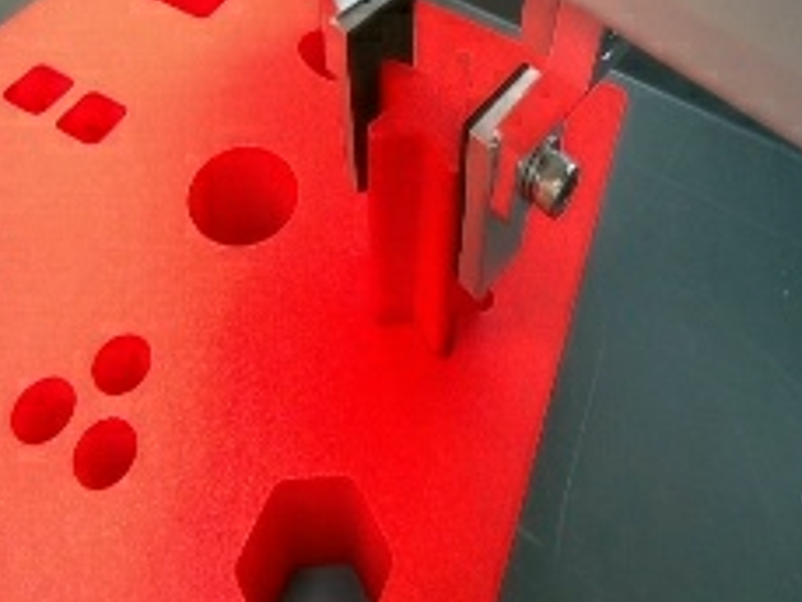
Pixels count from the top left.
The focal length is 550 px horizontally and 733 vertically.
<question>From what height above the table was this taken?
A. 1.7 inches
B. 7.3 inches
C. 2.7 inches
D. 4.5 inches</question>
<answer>B</answer>
